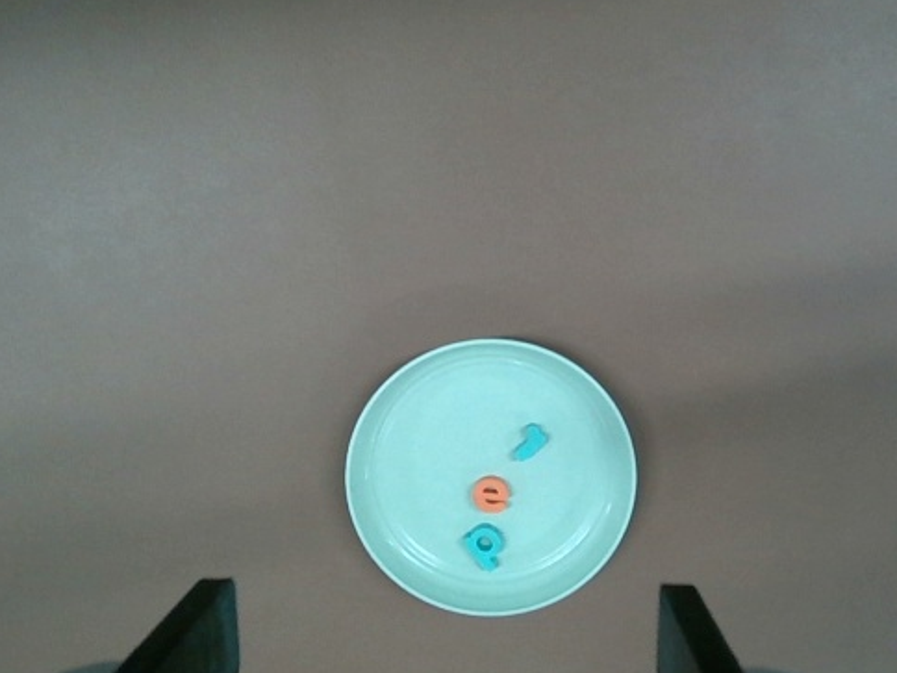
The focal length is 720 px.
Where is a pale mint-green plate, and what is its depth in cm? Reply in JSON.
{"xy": [445, 423], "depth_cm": 50.2}
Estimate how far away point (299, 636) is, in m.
0.533
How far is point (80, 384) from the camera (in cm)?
50.3
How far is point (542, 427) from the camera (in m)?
0.502
